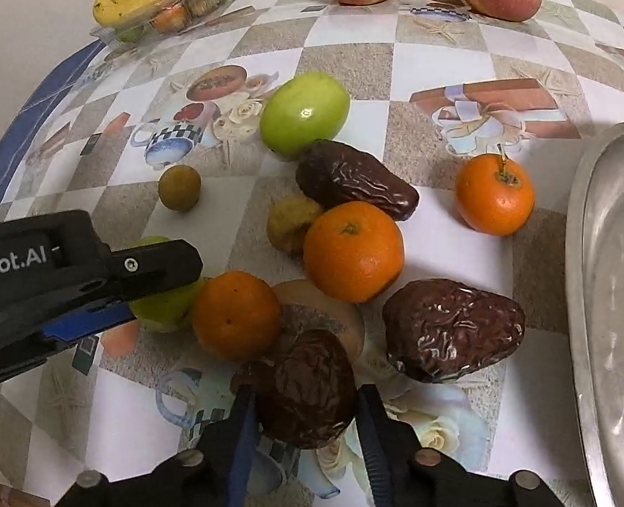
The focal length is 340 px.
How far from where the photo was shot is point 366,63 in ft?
0.663

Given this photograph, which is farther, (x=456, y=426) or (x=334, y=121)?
(x=334, y=121)

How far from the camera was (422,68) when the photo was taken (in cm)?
18.9

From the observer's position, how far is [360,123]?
184 mm

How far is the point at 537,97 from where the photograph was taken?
162mm

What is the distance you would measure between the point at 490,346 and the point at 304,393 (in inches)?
2.58

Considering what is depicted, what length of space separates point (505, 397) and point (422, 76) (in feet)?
0.605

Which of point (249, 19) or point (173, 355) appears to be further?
point (249, 19)

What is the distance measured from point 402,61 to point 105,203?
0.227 meters

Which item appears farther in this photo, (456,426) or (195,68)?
(195,68)

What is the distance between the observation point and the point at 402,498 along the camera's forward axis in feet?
0.198

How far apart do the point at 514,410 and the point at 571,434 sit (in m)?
0.031

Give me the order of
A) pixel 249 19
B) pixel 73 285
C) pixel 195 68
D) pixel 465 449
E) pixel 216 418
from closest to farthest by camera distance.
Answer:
pixel 73 285 → pixel 465 449 → pixel 216 418 → pixel 195 68 → pixel 249 19

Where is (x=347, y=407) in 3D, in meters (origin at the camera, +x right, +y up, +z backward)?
(0.012, -0.051, -0.105)

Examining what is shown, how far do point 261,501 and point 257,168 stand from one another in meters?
0.168

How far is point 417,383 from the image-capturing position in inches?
4.78

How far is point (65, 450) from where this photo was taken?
141 millimetres

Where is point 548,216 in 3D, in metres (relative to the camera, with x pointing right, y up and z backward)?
(0.115, 0.023, -0.137)

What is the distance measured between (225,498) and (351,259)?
0.085 meters

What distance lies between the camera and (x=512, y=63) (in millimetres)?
176

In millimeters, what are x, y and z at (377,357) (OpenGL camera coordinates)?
(26, -41, -130)

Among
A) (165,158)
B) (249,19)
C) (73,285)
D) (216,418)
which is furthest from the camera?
(249,19)

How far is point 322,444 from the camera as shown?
10.2 cm
